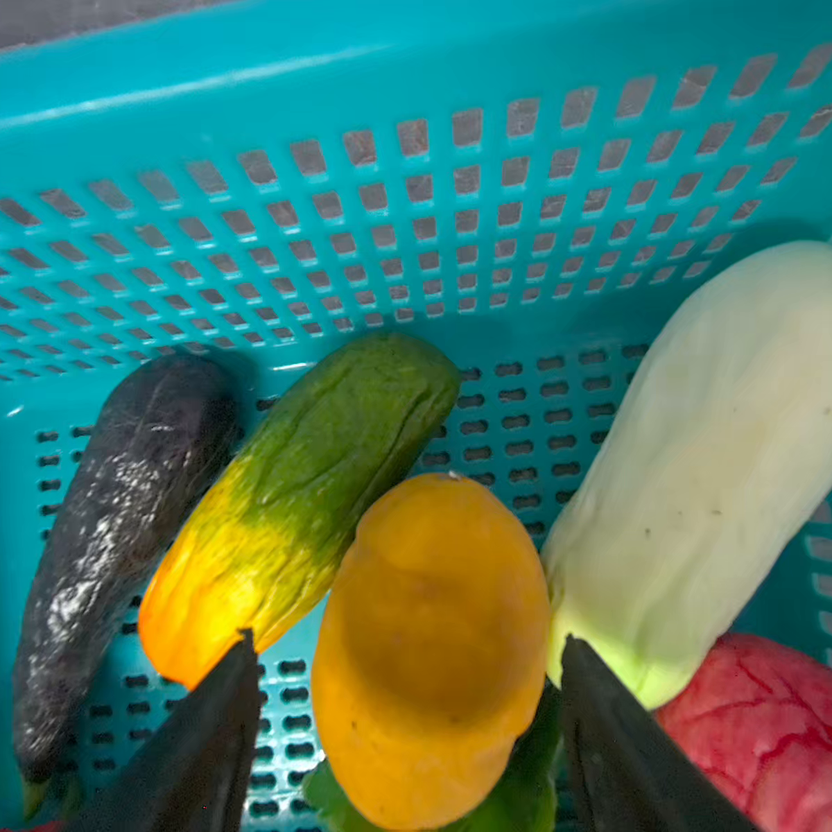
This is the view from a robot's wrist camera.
Question: Which way should I push the green leaf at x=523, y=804 to get it farther from the dark eggplant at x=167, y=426: left or right, from the camera's view?
Options: right | left
Answer: right

Question: If the dark eggplant and the green leaf were accidentally swapped, on which side of the green leaf would the dark eggplant then be, left or right?
Options: left | right
Answer: right

